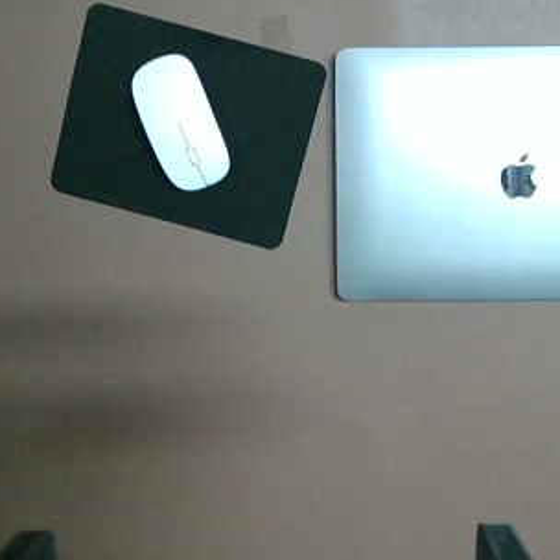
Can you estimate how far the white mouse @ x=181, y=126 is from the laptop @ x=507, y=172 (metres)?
0.272 m

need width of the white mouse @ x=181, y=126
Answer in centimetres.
5.5 cm

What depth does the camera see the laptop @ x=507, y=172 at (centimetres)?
59.6 cm

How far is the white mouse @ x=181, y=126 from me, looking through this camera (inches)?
22.8 in

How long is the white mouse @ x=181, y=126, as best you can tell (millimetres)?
111 mm

